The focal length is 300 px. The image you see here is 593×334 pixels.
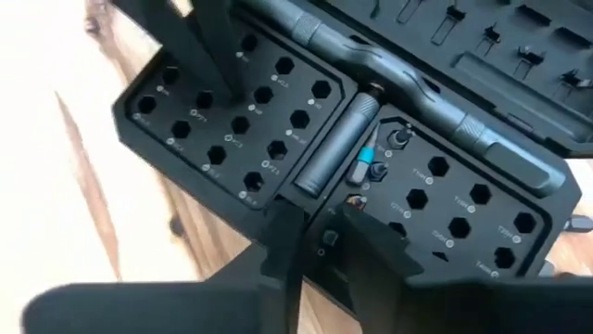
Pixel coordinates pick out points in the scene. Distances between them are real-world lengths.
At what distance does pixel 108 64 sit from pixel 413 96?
0.425 ft

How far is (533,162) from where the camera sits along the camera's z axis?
0.363 ft

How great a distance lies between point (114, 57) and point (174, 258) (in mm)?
91

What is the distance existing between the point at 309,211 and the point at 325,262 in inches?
0.74

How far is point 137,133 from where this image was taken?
118 mm

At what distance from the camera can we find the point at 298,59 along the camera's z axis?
0.123 metres

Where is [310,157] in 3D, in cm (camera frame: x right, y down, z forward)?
(0.6, -0.4, 11.5)

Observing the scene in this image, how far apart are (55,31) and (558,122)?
21.6cm

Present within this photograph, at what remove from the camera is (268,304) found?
0.042 m

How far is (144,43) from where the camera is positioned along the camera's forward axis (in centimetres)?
13.5

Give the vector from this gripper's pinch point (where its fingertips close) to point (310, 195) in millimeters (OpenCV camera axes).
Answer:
(-5, -9, 1)

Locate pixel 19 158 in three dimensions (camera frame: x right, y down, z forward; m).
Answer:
(-0.116, -0.004, 0.125)

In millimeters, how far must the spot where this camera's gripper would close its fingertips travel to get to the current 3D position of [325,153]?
24

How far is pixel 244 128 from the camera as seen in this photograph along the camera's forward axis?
12.2 centimetres

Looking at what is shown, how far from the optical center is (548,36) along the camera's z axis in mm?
128

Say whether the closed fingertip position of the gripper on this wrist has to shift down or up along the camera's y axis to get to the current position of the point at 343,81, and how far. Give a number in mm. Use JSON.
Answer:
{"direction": "up", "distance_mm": 53}

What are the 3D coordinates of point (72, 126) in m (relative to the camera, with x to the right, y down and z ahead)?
(-0.095, -0.018, 0.126)

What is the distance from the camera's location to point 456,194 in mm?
112

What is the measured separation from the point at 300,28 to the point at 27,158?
12.6 centimetres

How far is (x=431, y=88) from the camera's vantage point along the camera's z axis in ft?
0.406

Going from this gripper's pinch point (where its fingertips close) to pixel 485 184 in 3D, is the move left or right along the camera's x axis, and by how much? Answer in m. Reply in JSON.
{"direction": "right", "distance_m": 0.061}

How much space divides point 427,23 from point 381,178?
0.073 m
